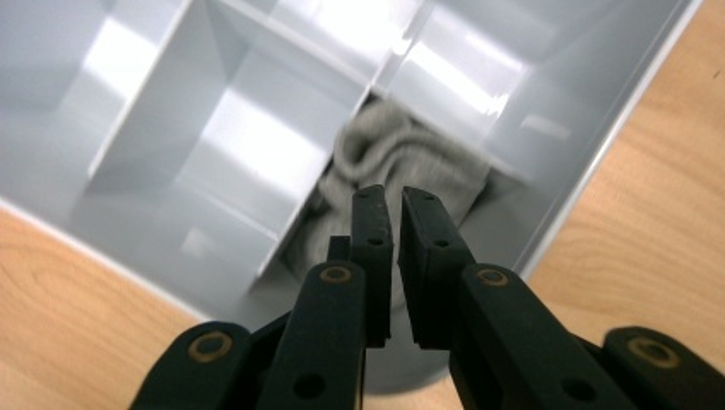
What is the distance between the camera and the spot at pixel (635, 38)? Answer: 10.8 cm
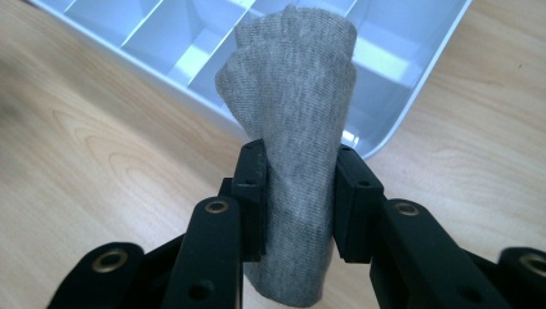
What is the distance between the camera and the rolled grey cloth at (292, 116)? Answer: 8.3 cm
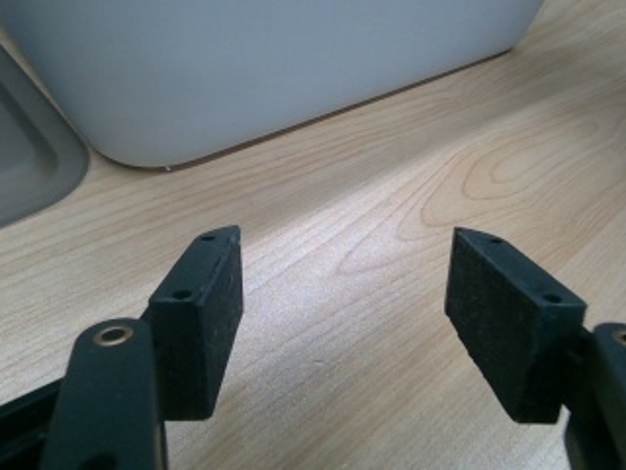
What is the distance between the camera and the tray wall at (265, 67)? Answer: 15.6 cm
